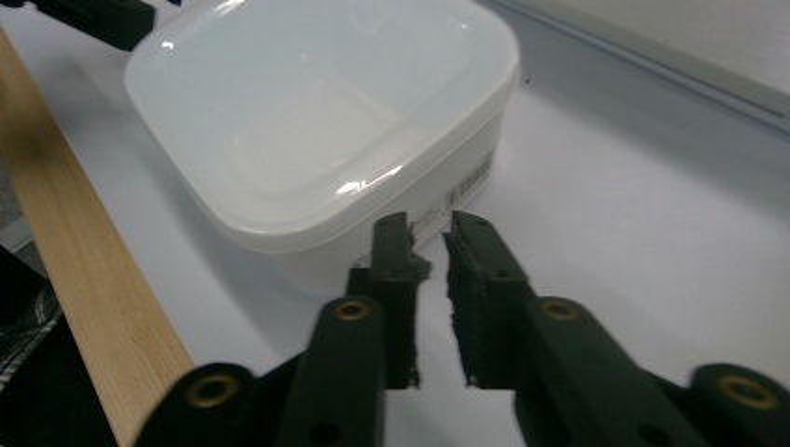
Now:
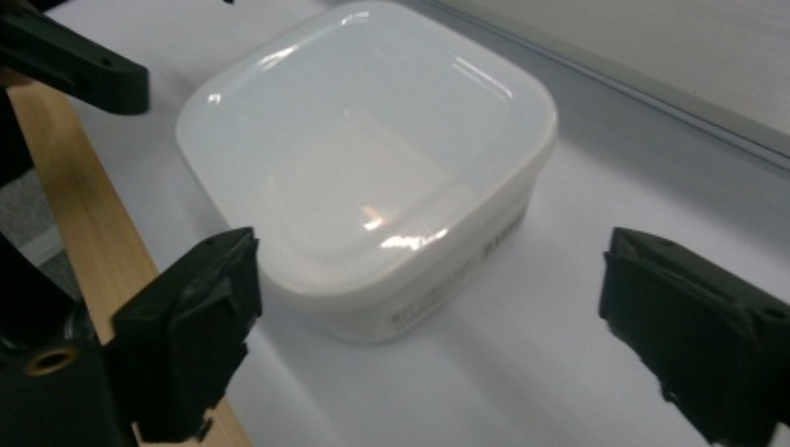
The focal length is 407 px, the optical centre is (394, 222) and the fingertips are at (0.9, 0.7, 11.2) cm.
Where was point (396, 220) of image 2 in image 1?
[348, 160]
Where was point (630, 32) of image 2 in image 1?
out of view
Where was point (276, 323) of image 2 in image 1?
[236, 272]
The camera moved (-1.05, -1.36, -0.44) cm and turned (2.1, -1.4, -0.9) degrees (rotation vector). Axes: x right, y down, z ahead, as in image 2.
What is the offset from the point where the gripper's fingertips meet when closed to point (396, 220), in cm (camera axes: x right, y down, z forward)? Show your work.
Same point in image 1: (348, 160)
Lens distortion: small
Without the rotation = (348, 160) rotated by (-2.1, 1.4, 0.9) degrees = (359, 175)
Disparity in y = 175 - 220 = -45 px
Pixels from centre = 175 - 222 = -47 px
Depth = (focal length * move down - pixels from centre * move ahead) / disparity = (407 * (-1.36) - (-47) * (-0.44)) / (-45) = (-553.52 - 20.68) / (-45) = -574.2 / (-45) = 12.8 cm
Right of the camera = (x - centre x) * depth / focal length = (396 - 394) * 12.8 / 407 = 0.1 cm
Down from the camera = (y - centre y) * depth / focal length = (220 - 222) * 12.8 / 407 = -0.1 cm
From the fingertips = (right, down, depth) - fingertips = (0.1, -0.1, 12.8) - (0.9, 0.7, 11.2) = (-0.8, -0.8, 1.6) cm
Would the fingertips close on that exact spot? no
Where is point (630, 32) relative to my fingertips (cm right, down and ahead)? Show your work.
Same point in image 1: out of view, so can't triangulate
Depth: about 21.7 cm
Right of the camera: about 12.8 cm
Down from the camera: about -10.3 cm
From the fingertips = (right, down, depth) - fingertips = (12.8, -10.3, 21.7) - (0.9, 0.7, 11.2) = (11.9, -11.0, 10.5) cm
Would the fingertips close on that exact spot? no
